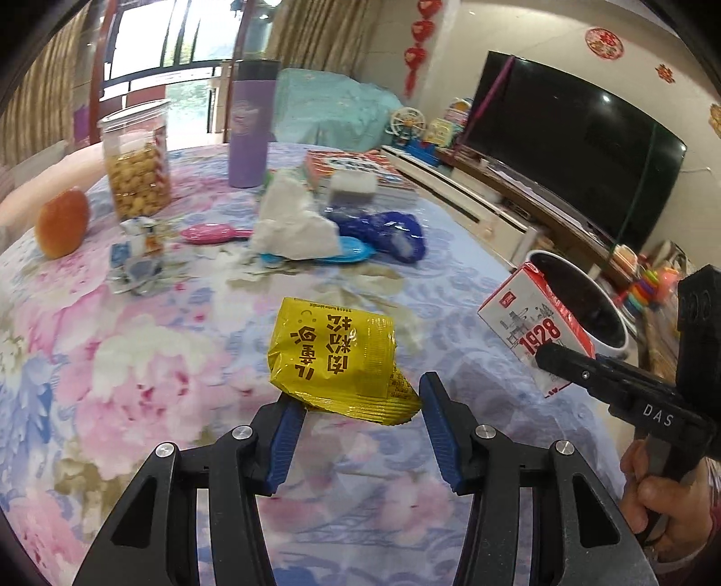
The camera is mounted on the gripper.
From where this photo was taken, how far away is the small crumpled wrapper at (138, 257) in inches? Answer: 5.7 in.
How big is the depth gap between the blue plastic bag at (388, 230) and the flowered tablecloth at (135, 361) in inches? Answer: 4.6 in.
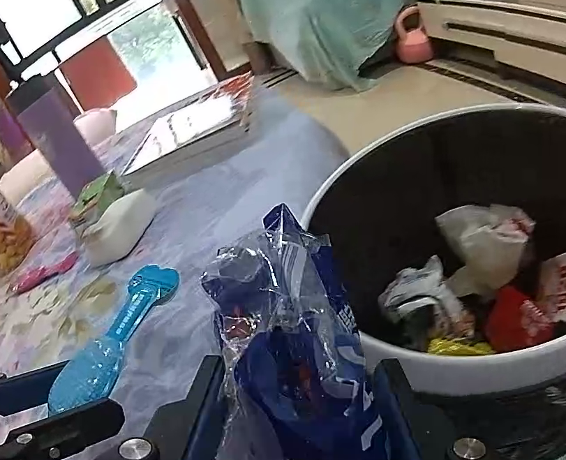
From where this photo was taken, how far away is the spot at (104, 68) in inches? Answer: 137.4 in.
